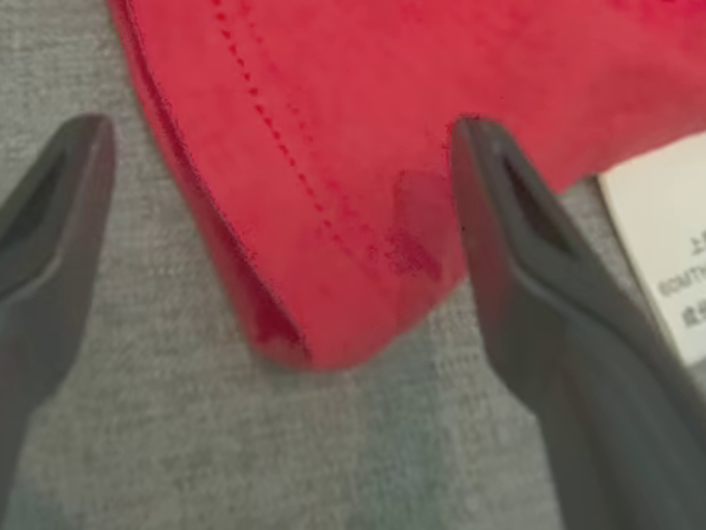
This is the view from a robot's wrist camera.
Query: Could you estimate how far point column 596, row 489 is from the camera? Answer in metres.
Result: about 0.07 m
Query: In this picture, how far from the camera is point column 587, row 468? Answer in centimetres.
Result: about 8 cm
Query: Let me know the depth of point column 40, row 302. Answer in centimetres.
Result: about 8 cm
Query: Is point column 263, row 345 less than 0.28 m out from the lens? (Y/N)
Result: Y
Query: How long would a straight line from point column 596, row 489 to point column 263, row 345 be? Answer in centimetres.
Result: about 5 cm
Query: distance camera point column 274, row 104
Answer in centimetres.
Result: about 12 cm
